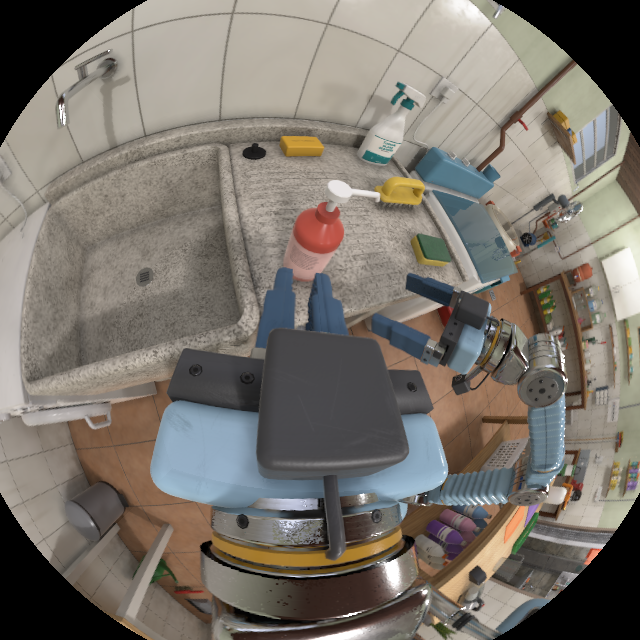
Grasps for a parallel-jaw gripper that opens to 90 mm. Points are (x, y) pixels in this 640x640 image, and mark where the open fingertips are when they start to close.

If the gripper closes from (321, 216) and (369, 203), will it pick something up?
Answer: Yes

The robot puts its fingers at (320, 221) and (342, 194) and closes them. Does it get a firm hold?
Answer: Yes

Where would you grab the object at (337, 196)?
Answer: [[315, 208], [371, 204]]

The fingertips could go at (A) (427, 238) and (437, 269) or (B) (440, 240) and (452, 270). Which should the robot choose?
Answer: A

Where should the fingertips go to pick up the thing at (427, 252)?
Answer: [[412, 235], [426, 268]]

